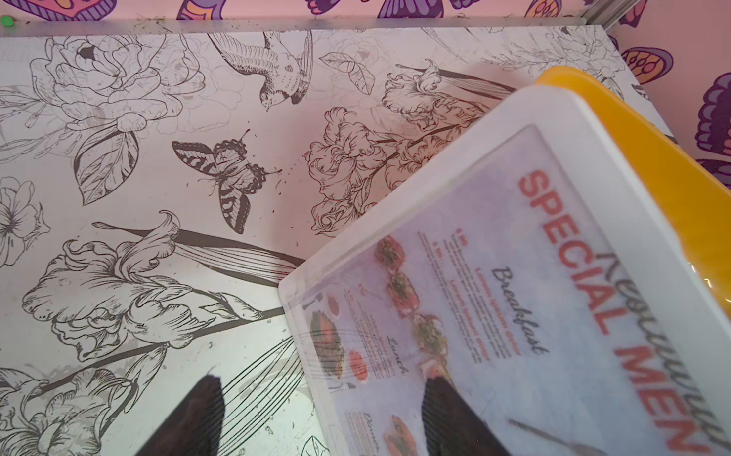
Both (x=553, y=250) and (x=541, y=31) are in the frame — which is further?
(x=541, y=31)

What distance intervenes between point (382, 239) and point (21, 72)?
0.336 metres

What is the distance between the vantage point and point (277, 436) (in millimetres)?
234

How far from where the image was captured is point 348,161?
1.058 feet

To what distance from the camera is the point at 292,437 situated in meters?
0.237

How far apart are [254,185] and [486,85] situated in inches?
12.24

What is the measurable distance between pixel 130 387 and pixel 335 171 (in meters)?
0.223

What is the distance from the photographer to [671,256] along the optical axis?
0.296 ft

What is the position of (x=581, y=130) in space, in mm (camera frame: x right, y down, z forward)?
(58, -25, 98)

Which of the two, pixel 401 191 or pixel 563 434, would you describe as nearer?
pixel 563 434

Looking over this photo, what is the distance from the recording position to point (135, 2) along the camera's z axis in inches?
11.67

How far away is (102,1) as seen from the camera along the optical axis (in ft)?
0.931

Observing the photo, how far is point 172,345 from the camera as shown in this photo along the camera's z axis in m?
0.227

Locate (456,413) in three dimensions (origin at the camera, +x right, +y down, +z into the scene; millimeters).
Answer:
(20, 40, 83)

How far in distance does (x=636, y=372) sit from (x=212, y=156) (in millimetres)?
289

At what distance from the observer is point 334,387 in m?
0.219

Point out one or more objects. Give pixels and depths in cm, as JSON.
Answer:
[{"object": "SPECIAL MENU sheet", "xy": [535, 307], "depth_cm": 11.4}]

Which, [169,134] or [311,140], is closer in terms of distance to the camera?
[169,134]
